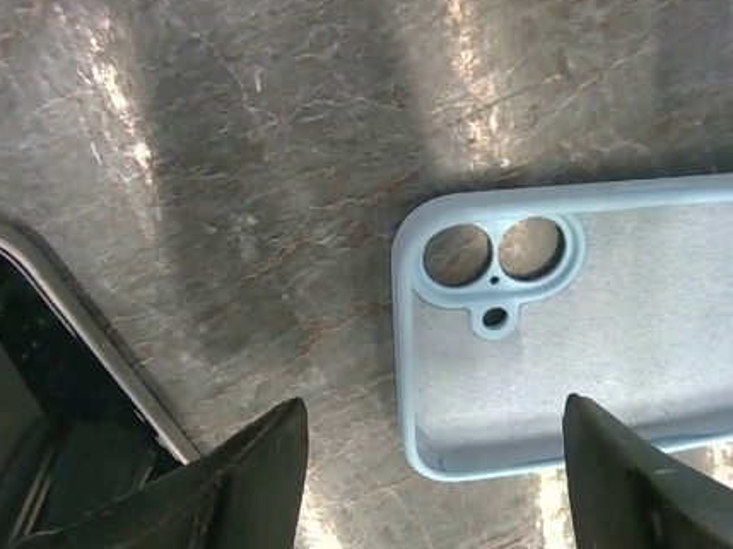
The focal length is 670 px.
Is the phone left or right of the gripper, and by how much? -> 90 mm to the left
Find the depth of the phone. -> 144 mm
